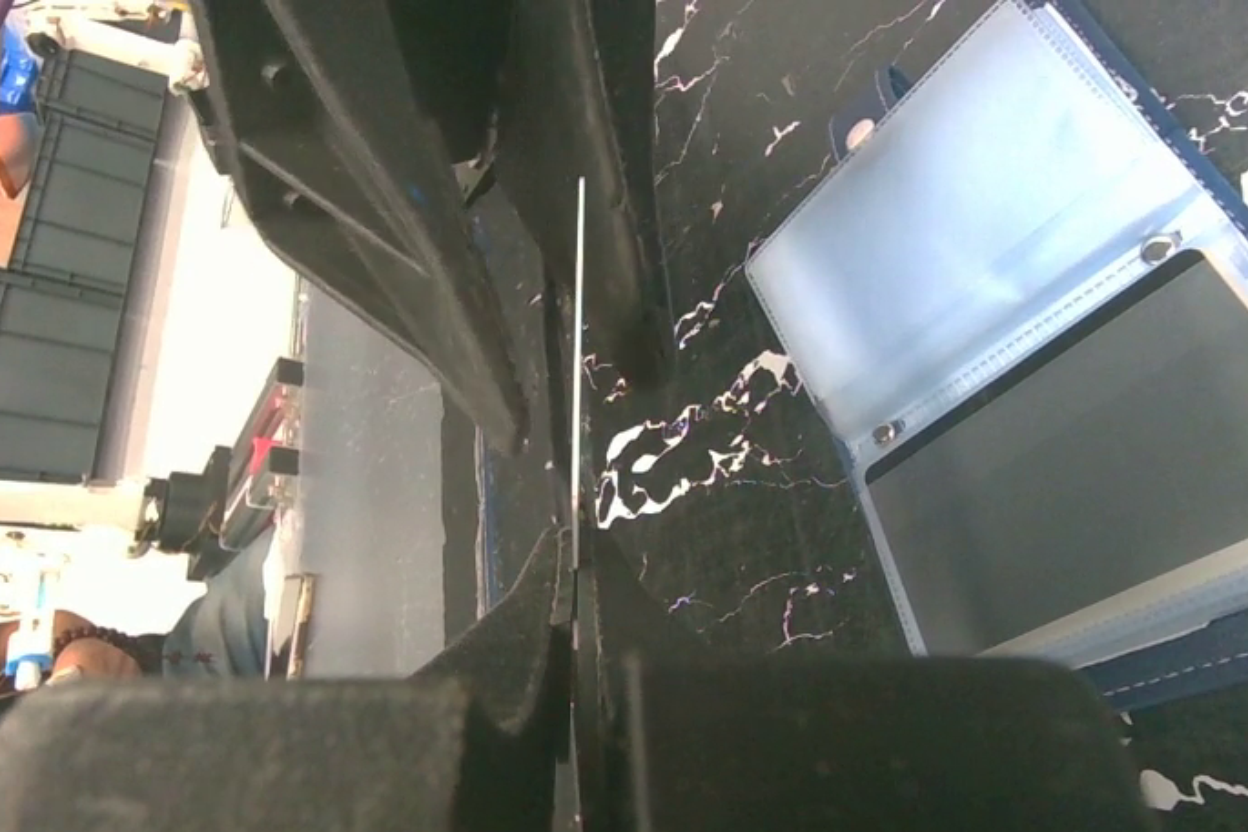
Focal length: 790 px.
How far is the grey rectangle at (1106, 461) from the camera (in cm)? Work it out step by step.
Actual span ≈ 4.8 cm
Endpoints: (1060, 353), (1155, 576)
Span in the image = sqrt((1155 - 1060)^2 + (576 - 353)^2) = 242 px
Depth = focal length * actual span / span in the image = 790 * 4.8 / 242 = 15.7 cm
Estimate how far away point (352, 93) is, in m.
0.123
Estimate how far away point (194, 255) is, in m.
2.496
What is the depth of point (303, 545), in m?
0.755
